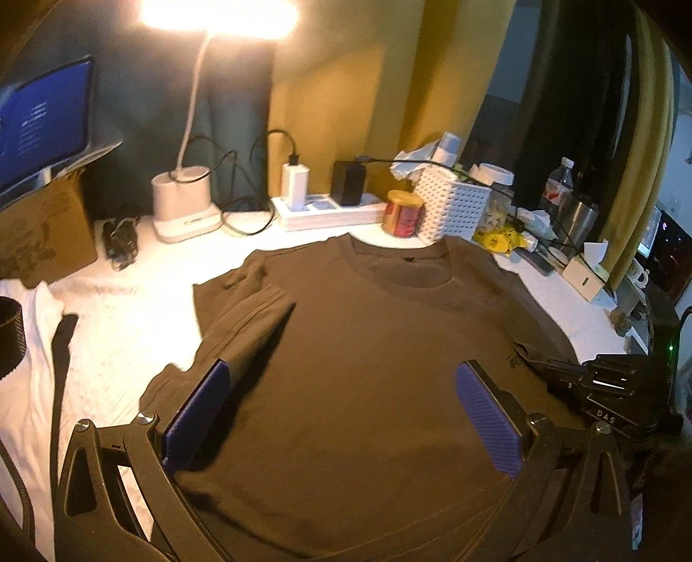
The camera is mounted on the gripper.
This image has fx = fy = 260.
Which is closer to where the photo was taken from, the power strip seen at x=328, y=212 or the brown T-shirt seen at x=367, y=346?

the brown T-shirt

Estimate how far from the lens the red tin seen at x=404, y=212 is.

~0.382 meters

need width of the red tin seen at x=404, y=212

~0.062 meters

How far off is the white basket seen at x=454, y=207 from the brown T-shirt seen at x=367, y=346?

~0.256 meters

